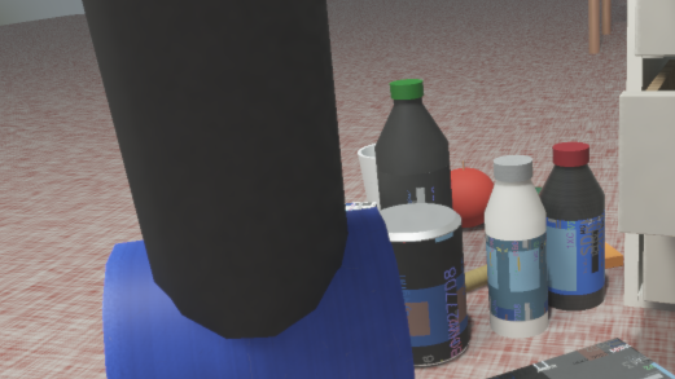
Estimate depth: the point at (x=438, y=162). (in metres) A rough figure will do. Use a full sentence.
In this image, the depth of the point at (x=438, y=162) is roughly 0.67 metres.

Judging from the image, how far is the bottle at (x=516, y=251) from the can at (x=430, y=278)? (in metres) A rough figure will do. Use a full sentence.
Measured point to point, the bottle at (x=516, y=251) and the can at (x=430, y=278) are 0.08 metres apart.

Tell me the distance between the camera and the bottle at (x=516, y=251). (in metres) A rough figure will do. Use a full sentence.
From the viewpoint of this photo, the bottle at (x=516, y=251) is 0.57 metres away.

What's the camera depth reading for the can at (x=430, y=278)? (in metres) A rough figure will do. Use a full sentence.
The estimated depth of the can at (x=430, y=278) from the camera is 0.55 metres.

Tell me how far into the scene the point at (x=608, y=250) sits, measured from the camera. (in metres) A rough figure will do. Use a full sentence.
Relative to the camera, the point at (x=608, y=250) sits at a depth of 0.71 metres.

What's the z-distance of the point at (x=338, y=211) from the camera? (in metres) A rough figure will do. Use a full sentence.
The distance from the camera to the point at (x=338, y=211) comes out to 0.28 metres.

